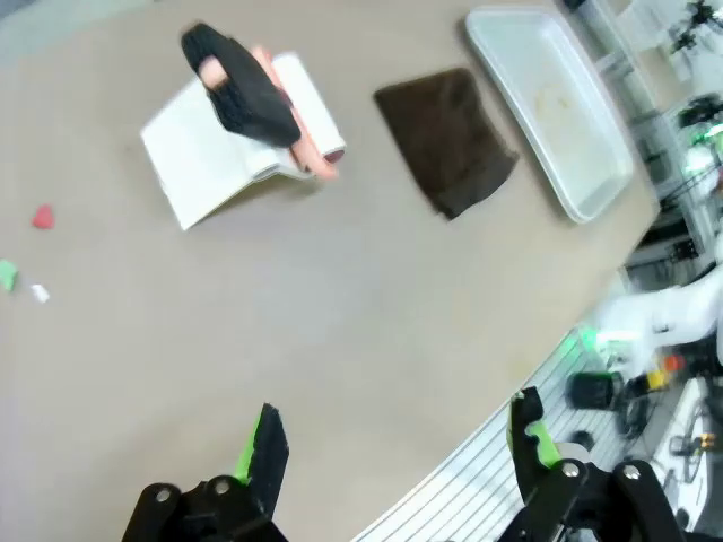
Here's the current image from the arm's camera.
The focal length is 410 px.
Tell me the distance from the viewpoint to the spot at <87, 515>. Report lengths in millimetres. 251 millimetres.
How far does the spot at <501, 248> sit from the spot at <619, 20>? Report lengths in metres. 1.724 metres.
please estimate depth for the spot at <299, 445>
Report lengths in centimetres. 34.9 centimetres.
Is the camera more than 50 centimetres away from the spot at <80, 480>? Nope.
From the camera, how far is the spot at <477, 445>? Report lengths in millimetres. 601 millimetres.
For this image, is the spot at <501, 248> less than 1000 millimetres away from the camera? Yep.
